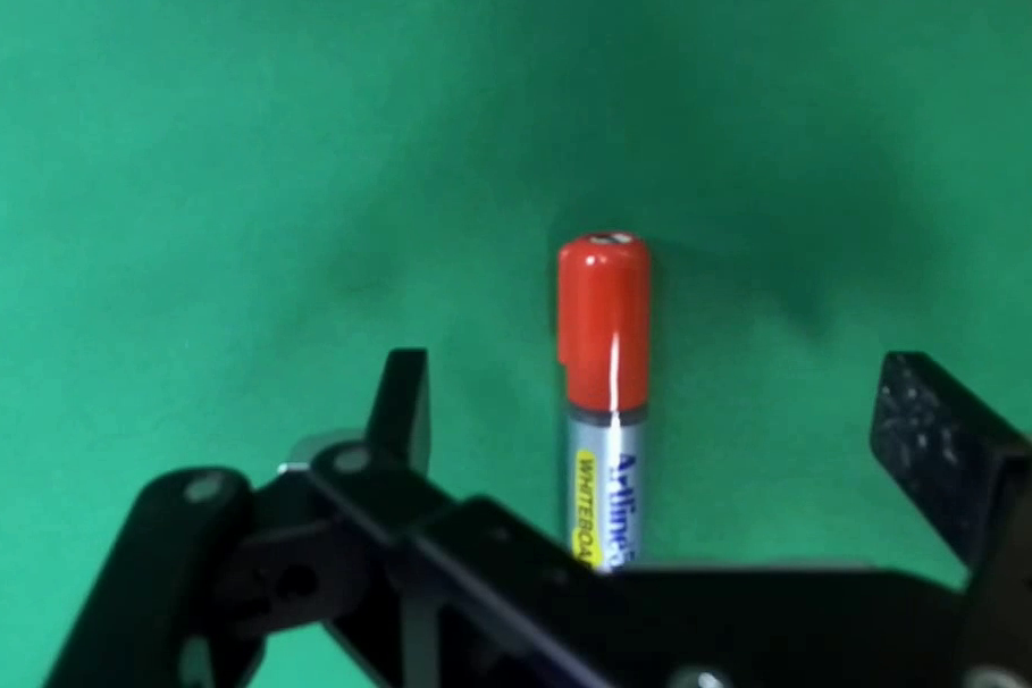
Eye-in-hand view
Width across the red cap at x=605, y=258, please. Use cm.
1.9 cm

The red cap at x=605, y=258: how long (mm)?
39 mm

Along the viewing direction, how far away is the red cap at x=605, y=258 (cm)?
17.4 cm

